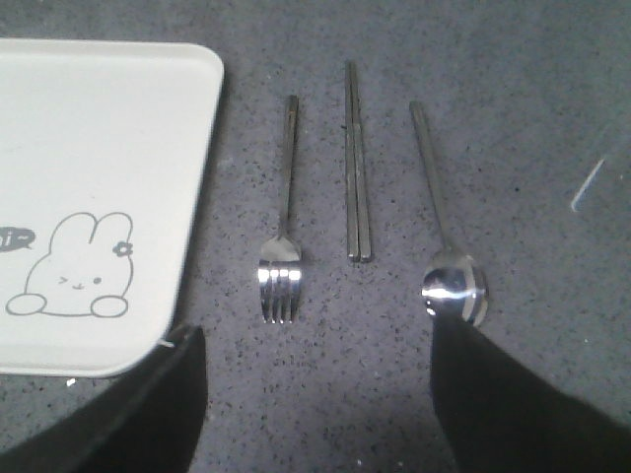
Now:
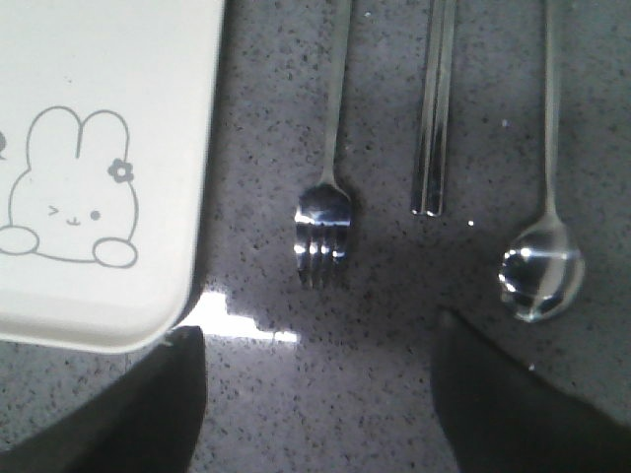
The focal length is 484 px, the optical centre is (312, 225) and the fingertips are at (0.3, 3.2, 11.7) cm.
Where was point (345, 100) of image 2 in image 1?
[293, 195]
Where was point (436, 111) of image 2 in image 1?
[357, 196]
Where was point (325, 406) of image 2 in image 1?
[291, 422]
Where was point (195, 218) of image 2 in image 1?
[179, 275]
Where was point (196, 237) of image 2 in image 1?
[178, 288]
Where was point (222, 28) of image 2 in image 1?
[206, 158]
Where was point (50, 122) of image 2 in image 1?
[73, 223]
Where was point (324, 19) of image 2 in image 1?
[276, 155]
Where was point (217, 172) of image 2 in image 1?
[198, 246]
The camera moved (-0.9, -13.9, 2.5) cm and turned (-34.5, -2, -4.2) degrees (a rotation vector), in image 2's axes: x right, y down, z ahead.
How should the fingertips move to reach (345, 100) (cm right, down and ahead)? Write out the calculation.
In image 1: (293, 195)
Lens distortion: small
With the camera's turn undone = (293, 195) rotated by (34.5, 2, 4.2) degrees = (323, -154)
Parallax in y = -154 − 100 = -254 px
Pixels from centre = -154 − 225 = -379 px
Depth = (focal length × move down − pixels from centre × move ahead) / parallax = (484 × (-13.9) − (-379) × 2.5) / (-254) = (-6727.6 − (-947.5)) / (-254) = -5780.1 / (-254) = 22.8 cm
Right of the camera = (x − centre x) × depth / focal length = (345 − 312) × 22.8 / 484 = 1.6 cm
Down from the camera = (y − centre y) × depth / focal length = (100 − 225) × 22.8 / 484 = -5.9 cm
Offset = (right, down, depth) − fingertips = (1.6, -5.9, 22.8) − (0.3, 3.2, 11.7) = (1.3, -9.1, 11.1) cm
Would closing now pinch that exact spot? no
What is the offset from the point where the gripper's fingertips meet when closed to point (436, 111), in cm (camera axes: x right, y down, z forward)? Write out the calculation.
In image 1: (357, 196)
Lens distortion: small
With the camera's turn undone = (357, 196) rotated by (34.5, 2, 4.2) degrees = (404, -147)
Parallax in y = -147 − 111 = -258 px
Pixels from centre = -147 − 225 = -372 px
Depth = (focal length × move down − pixels from centre × move ahead) / parallax = (484 × (-13.9) − (-372) × 2.5) / (-258) = (-6727.6 − (-930)) / (-258) = -5797.6 / (-258) = 22.5 cm
Right of the camera = (x − centre x) × depth / focal length = (436 − 312) × 22.5 / 484 = 5.8 cm
Down from the camera = (y − centre y) × depth / focal length = (111 − 225) × 22.5 / 484 = -5.3 cm
Offset = (right, down, depth) − fingertips = (5.8, -5.3, 22.5) − (0.3, 3.2, 11.7) = (5.5, -8.5, 10.8) cm
Would closing now pinch that exact spot? no
